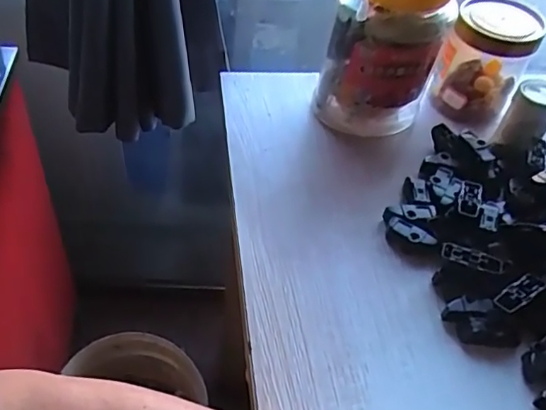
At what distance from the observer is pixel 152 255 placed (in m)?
1.308

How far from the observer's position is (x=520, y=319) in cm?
46.0

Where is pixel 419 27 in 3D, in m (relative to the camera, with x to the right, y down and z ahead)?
(0.131, -0.160, 0.531)

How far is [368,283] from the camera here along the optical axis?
488 millimetres

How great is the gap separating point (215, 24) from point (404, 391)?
1.692 ft

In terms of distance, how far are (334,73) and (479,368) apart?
31.9cm

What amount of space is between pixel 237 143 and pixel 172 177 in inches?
27.15

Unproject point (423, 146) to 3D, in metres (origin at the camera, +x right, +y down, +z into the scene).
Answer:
(0.158, -0.061, 0.610)

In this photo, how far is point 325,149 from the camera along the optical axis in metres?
0.612

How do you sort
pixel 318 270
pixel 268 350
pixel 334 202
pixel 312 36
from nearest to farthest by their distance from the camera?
pixel 268 350
pixel 318 270
pixel 334 202
pixel 312 36

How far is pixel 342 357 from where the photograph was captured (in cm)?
43.5

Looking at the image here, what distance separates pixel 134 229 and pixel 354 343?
38.43 inches

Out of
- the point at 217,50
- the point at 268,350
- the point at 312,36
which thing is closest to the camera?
the point at 268,350

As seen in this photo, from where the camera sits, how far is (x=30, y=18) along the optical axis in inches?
31.36

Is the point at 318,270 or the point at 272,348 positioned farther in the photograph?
the point at 318,270

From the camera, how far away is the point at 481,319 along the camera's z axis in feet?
1.490

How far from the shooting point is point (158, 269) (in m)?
1.297

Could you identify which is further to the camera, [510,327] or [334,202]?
[334,202]

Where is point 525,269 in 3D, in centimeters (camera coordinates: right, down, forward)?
(20.5, 5.4, 47.3)

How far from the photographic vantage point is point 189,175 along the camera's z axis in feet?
4.042

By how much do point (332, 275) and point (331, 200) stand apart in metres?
0.099

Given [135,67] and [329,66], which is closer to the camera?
[329,66]

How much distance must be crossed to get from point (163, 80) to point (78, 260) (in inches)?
27.98
